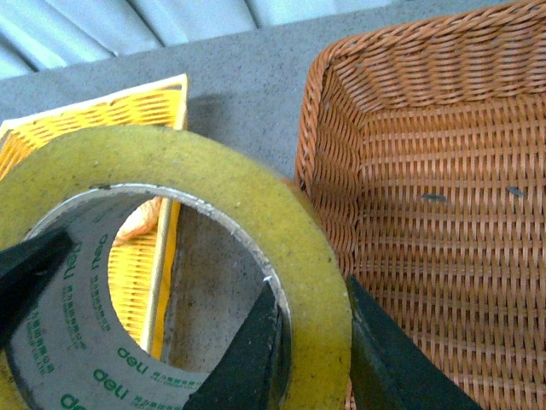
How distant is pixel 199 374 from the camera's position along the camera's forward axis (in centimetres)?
13.6

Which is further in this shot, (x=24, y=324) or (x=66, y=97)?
(x=66, y=97)

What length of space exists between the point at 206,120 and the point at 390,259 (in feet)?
0.804

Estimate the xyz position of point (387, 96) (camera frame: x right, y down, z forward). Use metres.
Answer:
(0.094, -0.093, 0.280)

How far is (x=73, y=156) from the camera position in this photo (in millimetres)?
88

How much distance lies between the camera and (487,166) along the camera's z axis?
0.800ft

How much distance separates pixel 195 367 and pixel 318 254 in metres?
0.243

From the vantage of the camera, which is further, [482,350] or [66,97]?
[66,97]

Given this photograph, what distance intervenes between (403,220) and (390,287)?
50mm

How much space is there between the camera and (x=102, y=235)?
0.391 feet

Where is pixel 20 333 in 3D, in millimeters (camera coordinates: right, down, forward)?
(-76, 37, 100)

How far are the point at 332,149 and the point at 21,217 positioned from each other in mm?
209

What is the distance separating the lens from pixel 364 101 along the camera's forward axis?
285 mm

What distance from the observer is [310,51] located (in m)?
0.355

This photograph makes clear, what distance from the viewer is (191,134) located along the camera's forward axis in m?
0.084

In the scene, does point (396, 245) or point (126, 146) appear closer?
point (126, 146)

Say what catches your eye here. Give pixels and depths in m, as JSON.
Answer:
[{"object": "tape", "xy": [213, 179], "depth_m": 0.084}]

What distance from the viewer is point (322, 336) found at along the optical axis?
0.083m
